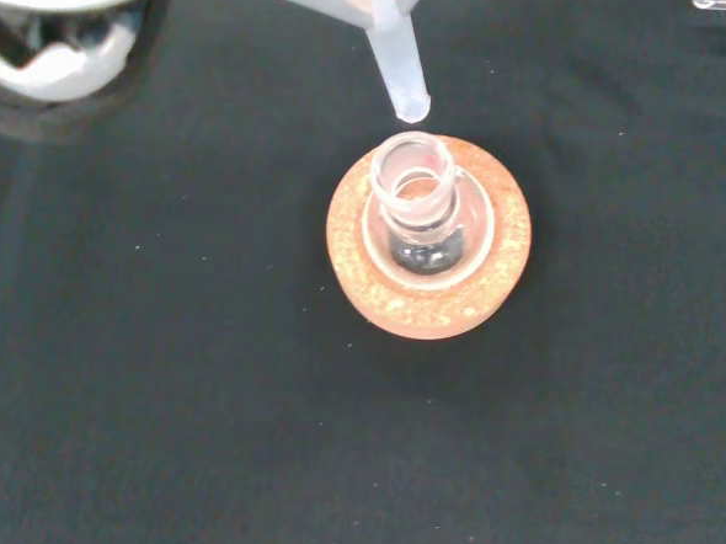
> Estimate the distance from the camera to pixel (177, 497). (in cm) Digits only.
29
> Is the gap between the camera and pixel (298, 497) smaller than 14 cm?
no
> From where this photo was taken, how far away is pixel (663, 72) (cm)? Digits only.
33
> From where this photo was taken, how far away is pixel (91, 457) (cm)? Digits only.
30
> What is the distance between the camera and pixel (698, 159) (cm)? Digits only.
32
> What distance separates pixel (192, 390) from the camera (cm)? Digits only.
30
> How far does pixel (192, 390) sit from pixel (183, 190) (cm)? Digits only.
9
> 70 cm: is pixel (183, 190) farther than that from the camera?
no
